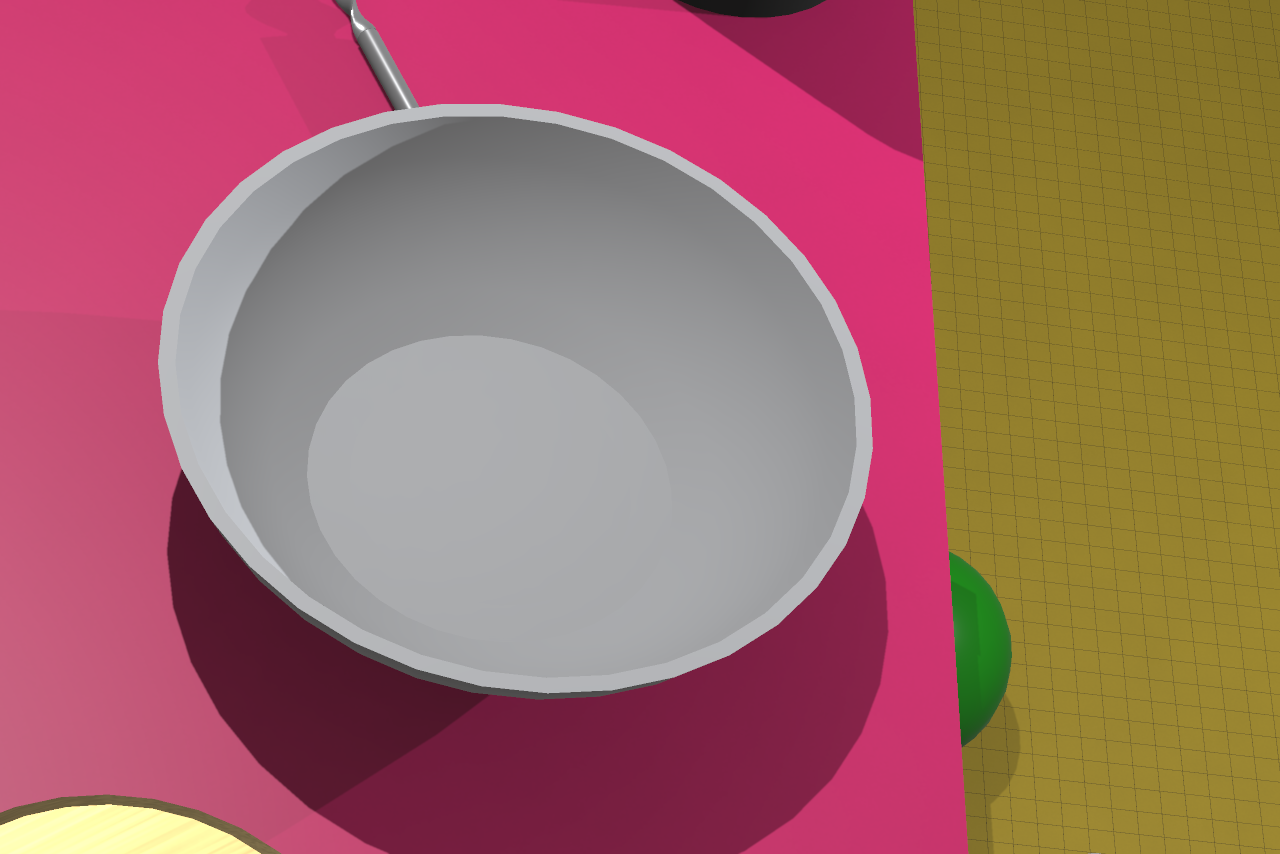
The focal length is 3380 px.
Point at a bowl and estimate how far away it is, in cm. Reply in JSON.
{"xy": [514, 400], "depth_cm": 63.6}
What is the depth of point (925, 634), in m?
0.629
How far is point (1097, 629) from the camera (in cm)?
113.1
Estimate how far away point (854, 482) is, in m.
0.600
